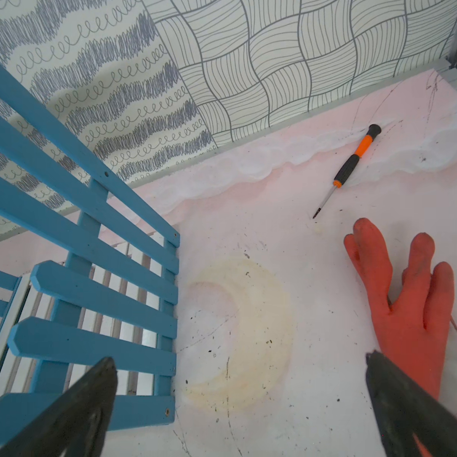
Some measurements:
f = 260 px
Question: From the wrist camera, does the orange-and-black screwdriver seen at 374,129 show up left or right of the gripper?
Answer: right

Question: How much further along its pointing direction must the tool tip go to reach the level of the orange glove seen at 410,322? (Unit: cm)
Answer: 8.8 cm

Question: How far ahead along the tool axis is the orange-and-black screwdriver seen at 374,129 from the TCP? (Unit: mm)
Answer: 284 mm

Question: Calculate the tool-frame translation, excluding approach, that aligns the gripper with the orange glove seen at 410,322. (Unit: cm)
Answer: 13.6 cm right / 6.9 cm down

